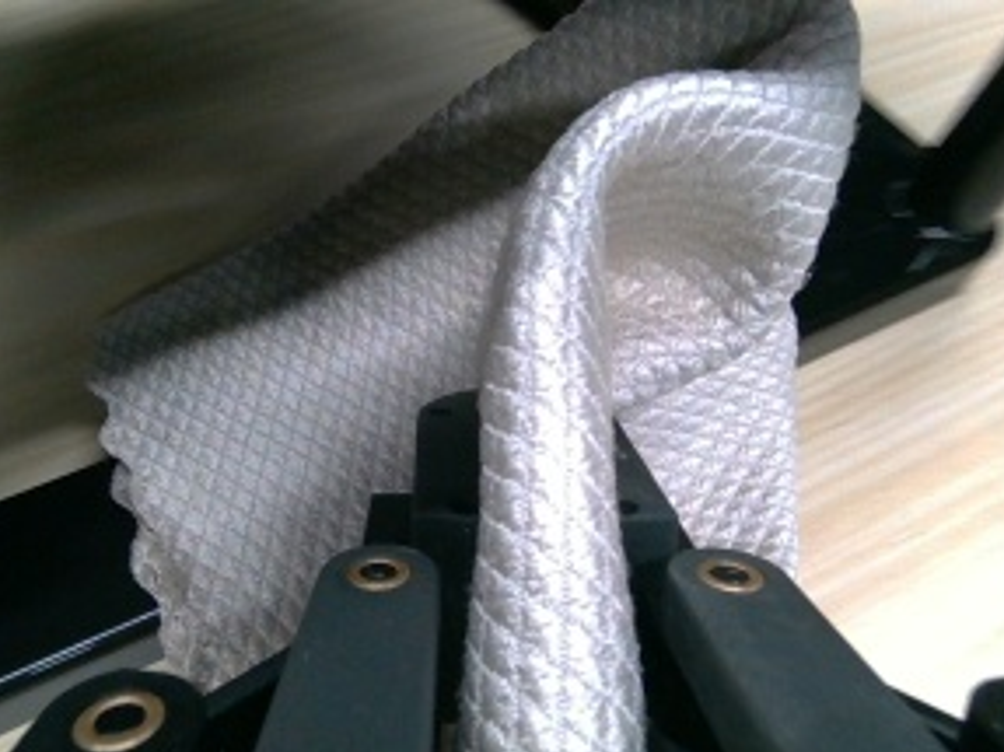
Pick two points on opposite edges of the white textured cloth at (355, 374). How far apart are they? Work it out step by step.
Actual size: about 11.4 cm
Edge pixels: (108, 339), (790, 437)
Apparent size = sqrt((790 - 108)^2 + (437 - 339)^2) = 689 px
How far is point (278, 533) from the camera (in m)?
0.10
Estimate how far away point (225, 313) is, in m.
0.14
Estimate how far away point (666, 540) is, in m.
0.08
